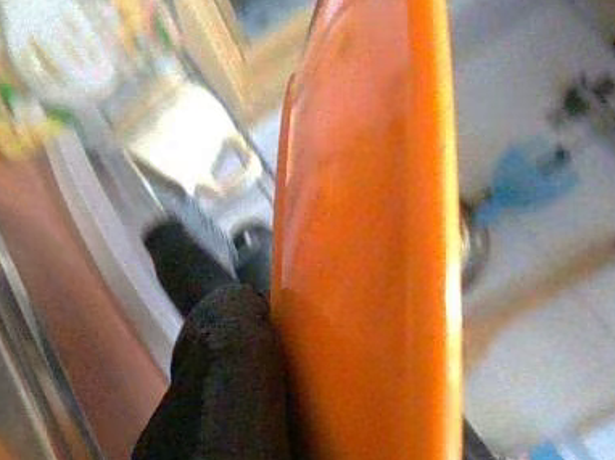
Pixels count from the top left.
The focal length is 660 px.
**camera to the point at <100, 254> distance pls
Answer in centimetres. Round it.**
About 38 cm.

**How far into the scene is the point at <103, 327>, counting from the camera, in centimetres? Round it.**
About 33 cm.

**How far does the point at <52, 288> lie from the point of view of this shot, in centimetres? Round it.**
About 30 cm.

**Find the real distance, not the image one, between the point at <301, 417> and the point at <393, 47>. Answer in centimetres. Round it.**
About 4 cm.

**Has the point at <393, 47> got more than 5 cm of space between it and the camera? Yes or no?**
Yes.

